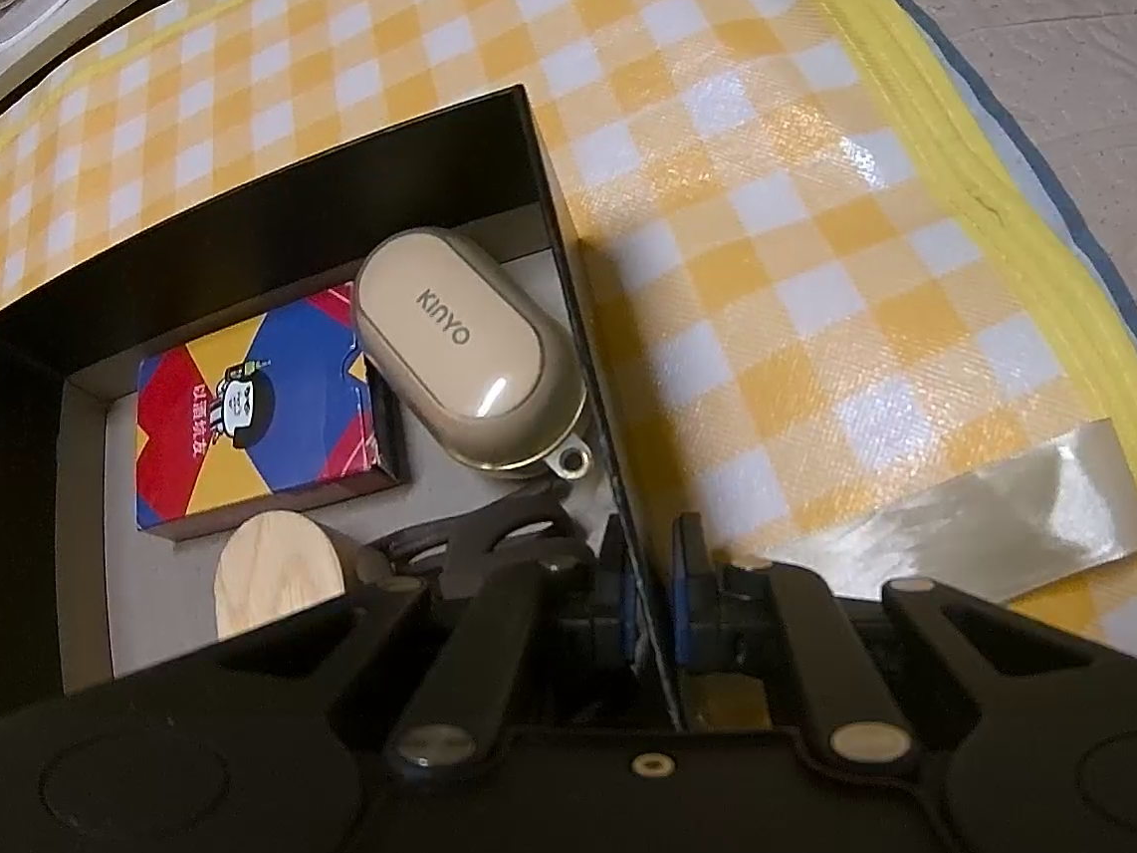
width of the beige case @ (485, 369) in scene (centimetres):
3.8
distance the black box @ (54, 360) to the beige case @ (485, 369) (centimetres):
16.4
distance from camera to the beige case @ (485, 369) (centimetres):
16.6
